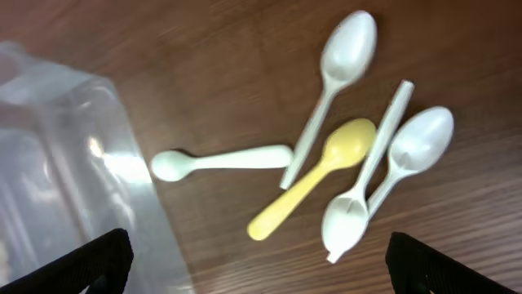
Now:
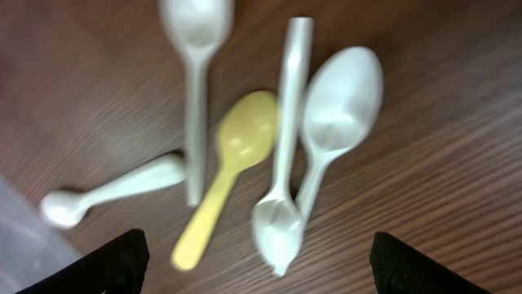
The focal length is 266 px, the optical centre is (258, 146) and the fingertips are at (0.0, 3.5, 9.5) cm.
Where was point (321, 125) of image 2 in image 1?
[403, 152]
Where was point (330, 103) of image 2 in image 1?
[413, 140]
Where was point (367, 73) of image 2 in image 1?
[444, 126]
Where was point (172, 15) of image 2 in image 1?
[326, 56]
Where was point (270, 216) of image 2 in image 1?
[346, 208]
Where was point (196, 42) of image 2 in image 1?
[334, 77]
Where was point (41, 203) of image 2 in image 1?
[154, 157]
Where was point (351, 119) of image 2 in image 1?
[423, 153]
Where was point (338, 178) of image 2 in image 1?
[402, 192]
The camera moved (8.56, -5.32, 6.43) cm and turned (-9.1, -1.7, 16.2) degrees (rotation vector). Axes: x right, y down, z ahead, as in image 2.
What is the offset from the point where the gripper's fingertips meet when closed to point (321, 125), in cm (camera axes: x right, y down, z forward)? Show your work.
Same point in image 1: (403, 152)
Lens distortion: small
With the camera's turn undone = (403, 152) rotated by (9.1, 1.7, -16.2) degrees = (406, 66)
Parallax in x = 406 - 321 = 85 px
Pixels from centre = 406 - 258 = 148 px
Depth = (focal length · move right - pixels from centre · move ahead) / parallax = (266 · 8.56 - 148 · 6.43) / 85 = (2276.96 - 951.64) / 85 = 1325.32 / 85 = 15.6 cm
Right of the camera = (x - centre x) · depth / focal length = (321 - 258) · 15.6 / 266 = 3.7 cm
Down from the camera = (y - centre y) · depth / focal length = (125 - 146) · 15.6 / 266 = -1.2 cm
Offset = (right, down, depth) - fingertips = (3.7, -1.2, 15.6) - (0.0, 3.5, 9.5) = (3.7, -4.7, 6.1) cm
Between the fingers? no
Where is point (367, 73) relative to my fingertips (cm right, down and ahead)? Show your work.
Same point in image 1: (444, 126)
Lens distortion: small
With the camera's turn undone = (444, 126) rotated by (9.1, 1.7, -16.2) degrees = (444, 26)
Parallax in x = 444 - 367 = 77 px
Pixels from centre = 444 - 258 = 186 px
Depth = (focal length · move right - pixels from centre · move ahead) / parallax = (266 · 8.56 - 186 · 6.43) / 77 = (2276.96 - 1195.98) / 77 = 1080.98 / 77 = 14.0 cm
Right of the camera = (x - centre x) · depth / focal length = (367 - 258) · 14.0 / 266 = 5.7 cm
Down from the camera = (y - centre y) · depth / focal length = (73 - 146) · 14.0 / 266 = -3.8 cm
Offset = (right, down, depth) - fingertips = (5.7, -3.8, 14.0) - (0.0, 3.5, 9.5) = (5.7, -7.3, 4.5) cm
Between the fingers? no
